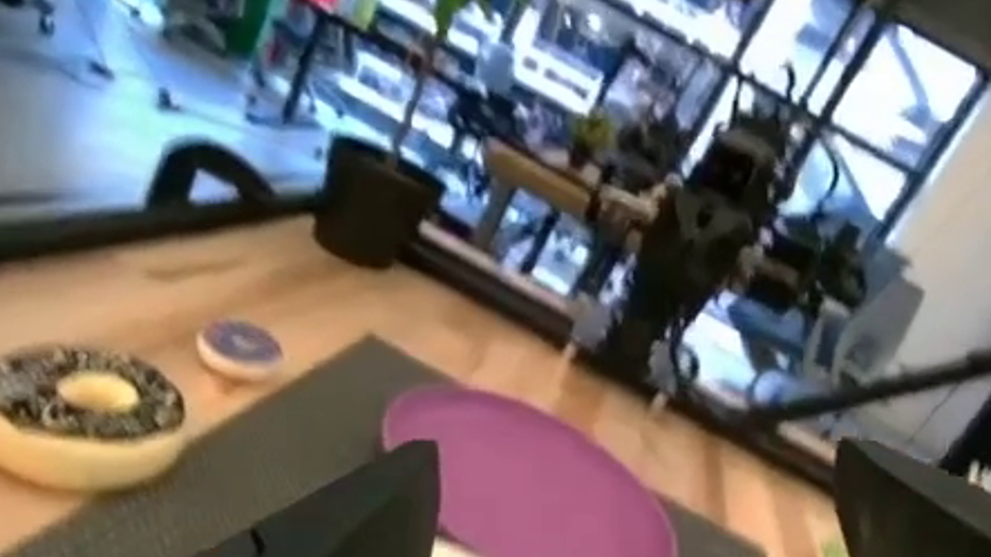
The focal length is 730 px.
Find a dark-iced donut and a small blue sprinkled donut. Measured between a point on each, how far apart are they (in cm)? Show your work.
Dark-iced donut: at (72, 408), depth: about 30.1 cm
Small blue sprinkled donut: at (242, 352), depth: about 43.4 cm
Gap in the image plane: about 2.5 cm
Depth gap = 43.4 - 30.1 = 13.3 cm
Straight-line distance = sqrt(gap in the image plane^2 + depth gap^2) = sqrt(2.5^2 + 13.3^2) = 13.5 cm
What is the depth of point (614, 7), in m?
3.24
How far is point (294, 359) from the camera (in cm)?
48.3
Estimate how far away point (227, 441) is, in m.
0.38
